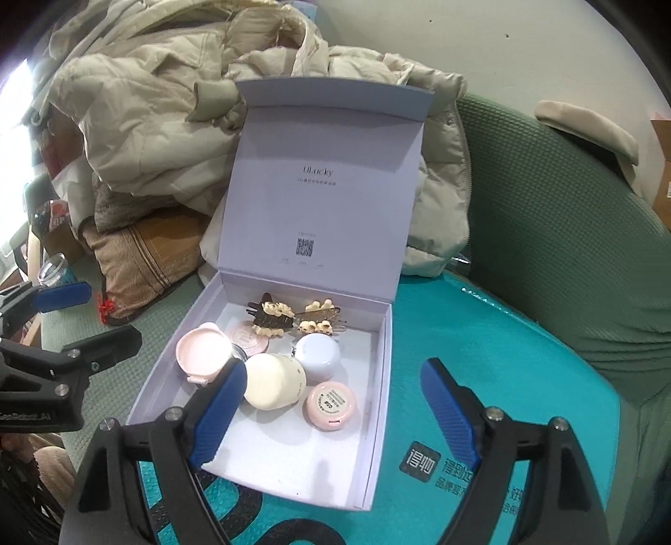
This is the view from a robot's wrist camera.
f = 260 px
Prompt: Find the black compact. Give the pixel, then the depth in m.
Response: not found

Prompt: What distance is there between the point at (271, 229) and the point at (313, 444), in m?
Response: 0.233 meters

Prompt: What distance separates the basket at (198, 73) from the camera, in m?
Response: not in view

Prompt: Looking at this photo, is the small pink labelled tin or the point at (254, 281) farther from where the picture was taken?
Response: the point at (254, 281)

